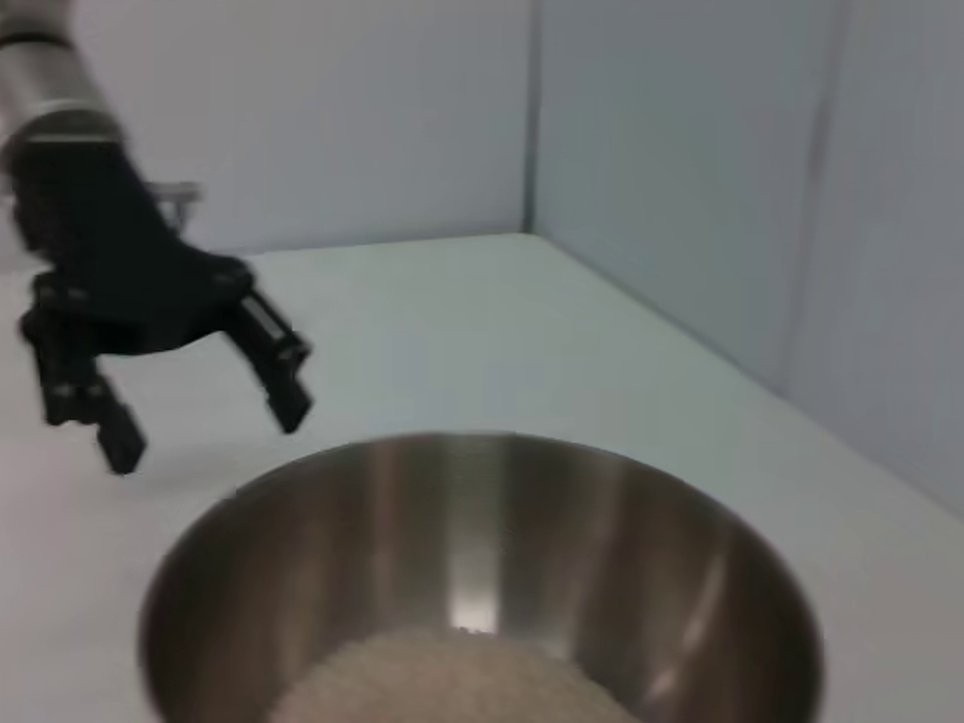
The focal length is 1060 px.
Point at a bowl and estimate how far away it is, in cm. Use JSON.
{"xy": [483, 555], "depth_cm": 47.2}
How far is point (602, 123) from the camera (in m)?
0.892
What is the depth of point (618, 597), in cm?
45.0
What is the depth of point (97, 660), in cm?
45.0
